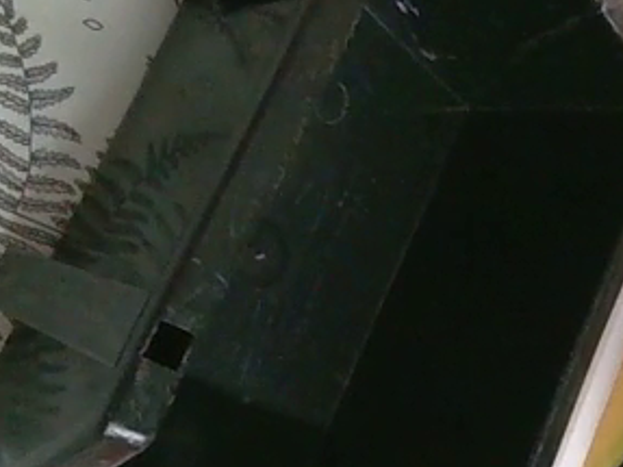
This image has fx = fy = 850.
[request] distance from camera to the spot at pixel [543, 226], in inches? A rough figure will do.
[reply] 9 inches.
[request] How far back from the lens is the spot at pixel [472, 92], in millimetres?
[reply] 271 millimetres.
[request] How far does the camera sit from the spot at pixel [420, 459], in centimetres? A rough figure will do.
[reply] 23 centimetres.
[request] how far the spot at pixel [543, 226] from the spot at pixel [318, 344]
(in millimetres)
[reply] 75 millimetres.
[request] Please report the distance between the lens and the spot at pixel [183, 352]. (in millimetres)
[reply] 145 millimetres.
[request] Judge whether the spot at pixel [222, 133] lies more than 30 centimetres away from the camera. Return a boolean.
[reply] False
